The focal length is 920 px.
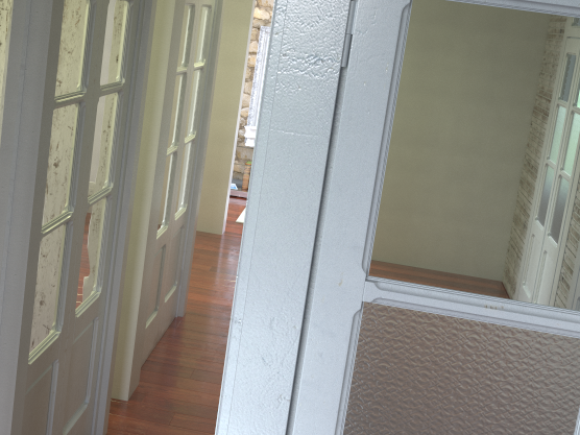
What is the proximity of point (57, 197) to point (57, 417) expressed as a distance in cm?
128

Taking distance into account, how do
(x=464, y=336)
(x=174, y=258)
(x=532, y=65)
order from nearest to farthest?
1. (x=532, y=65)
2. (x=464, y=336)
3. (x=174, y=258)

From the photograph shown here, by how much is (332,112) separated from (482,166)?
245mm

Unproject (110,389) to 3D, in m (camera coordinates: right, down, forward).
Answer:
(-0.81, 0.78, 4.20)

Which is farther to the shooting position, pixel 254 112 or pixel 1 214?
pixel 254 112

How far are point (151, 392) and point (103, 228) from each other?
1.26 metres

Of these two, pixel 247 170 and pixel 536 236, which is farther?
pixel 247 170

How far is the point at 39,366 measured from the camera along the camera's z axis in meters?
3.22

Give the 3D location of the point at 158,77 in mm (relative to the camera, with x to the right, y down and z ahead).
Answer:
(-619, -655, 4277)

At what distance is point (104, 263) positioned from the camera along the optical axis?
3.89 m

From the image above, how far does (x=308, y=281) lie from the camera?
146 cm

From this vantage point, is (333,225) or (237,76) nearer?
(333,225)

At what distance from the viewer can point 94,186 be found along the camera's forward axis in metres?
4.47

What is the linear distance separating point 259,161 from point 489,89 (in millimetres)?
368

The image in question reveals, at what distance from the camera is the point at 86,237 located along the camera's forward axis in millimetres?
7392

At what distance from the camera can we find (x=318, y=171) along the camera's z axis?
56.1 inches

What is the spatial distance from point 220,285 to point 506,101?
5.39 metres

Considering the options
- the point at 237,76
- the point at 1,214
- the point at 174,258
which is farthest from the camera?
the point at 237,76

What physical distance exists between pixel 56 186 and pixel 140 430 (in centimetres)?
123

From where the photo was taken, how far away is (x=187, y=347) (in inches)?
214

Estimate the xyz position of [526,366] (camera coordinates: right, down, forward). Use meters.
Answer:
(0.37, 0.23, 1.49)

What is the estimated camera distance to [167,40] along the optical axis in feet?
13.9

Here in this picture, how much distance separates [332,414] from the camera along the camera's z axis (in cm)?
152
